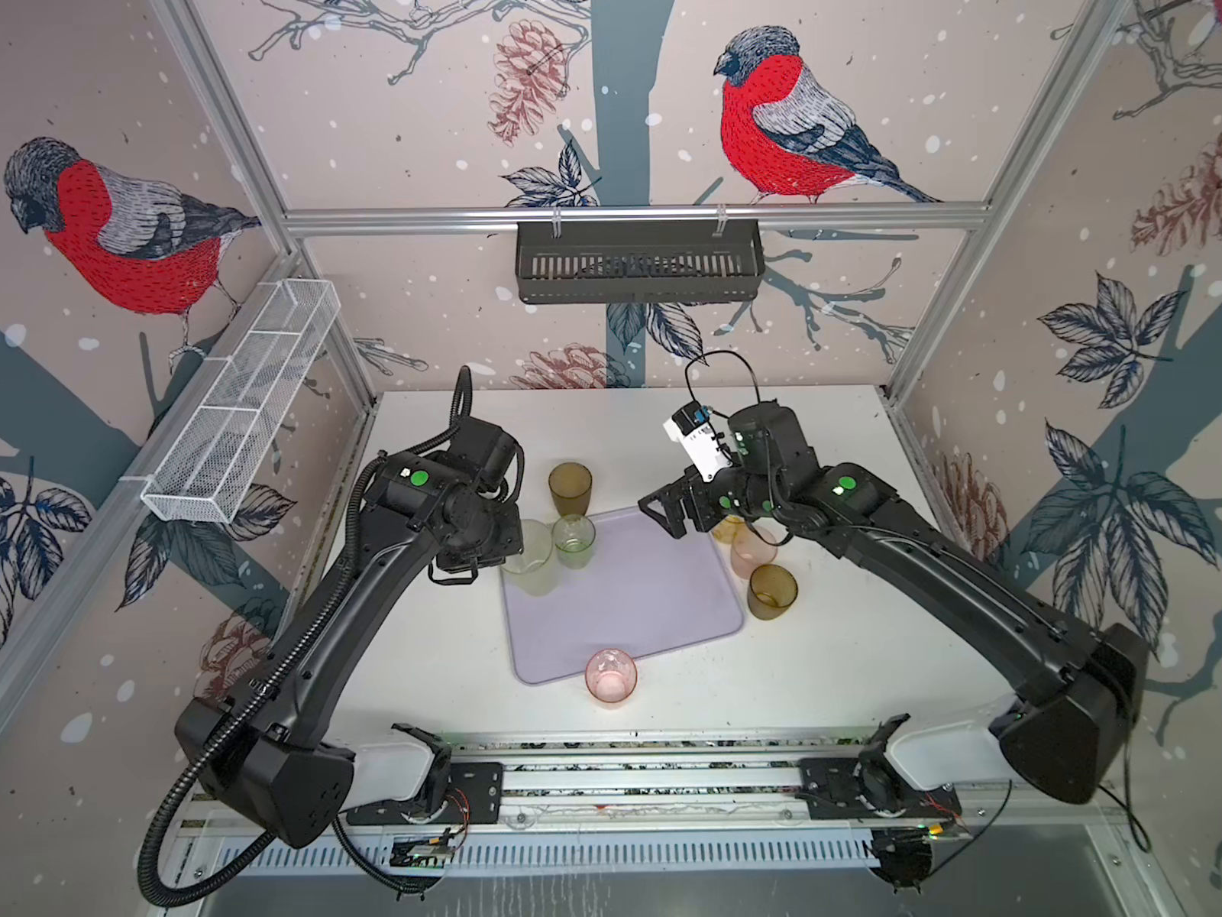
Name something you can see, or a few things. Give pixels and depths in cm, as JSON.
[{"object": "pink clear glass", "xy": [611, 678], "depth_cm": 83.8}, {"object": "white wire mesh shelf", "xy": [208, 469], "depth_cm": 71.5}, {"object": "green circuit board", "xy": [402, 852], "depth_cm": 71.3}, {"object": "brown textured short glass", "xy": [771, 590], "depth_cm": 89.9}]
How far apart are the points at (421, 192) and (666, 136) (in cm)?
41.1
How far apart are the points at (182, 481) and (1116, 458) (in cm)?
118.3
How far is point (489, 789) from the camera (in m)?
0.742
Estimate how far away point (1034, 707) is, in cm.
42.8
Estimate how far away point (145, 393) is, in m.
0.698
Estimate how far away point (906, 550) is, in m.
0.485
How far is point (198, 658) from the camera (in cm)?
77.2
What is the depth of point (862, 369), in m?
1.210
